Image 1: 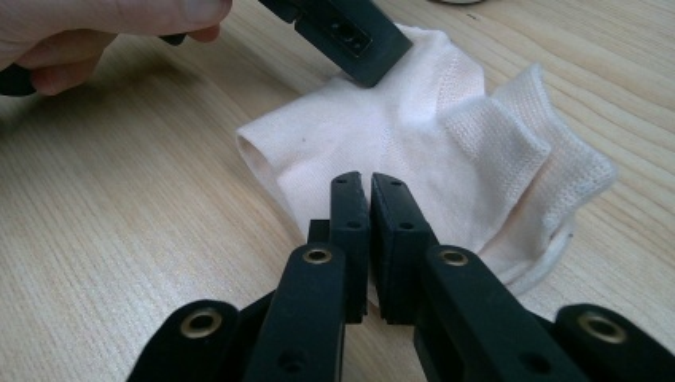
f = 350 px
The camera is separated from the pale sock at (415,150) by 4.1 inches.
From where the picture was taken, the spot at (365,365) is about 3.9 inches away.
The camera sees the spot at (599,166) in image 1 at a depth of 2.8 inches.
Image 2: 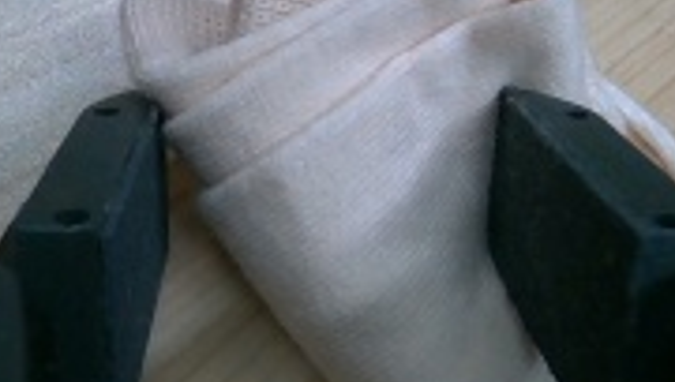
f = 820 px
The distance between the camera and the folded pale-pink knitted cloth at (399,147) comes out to 3.8 inches.
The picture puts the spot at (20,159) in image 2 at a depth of 4.1 inches.
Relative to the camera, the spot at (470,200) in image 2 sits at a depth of 4.0 inches.
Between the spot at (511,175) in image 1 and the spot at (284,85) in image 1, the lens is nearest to the spot at (511,175) in image 1.
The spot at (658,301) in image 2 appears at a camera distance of 2.8 inches.
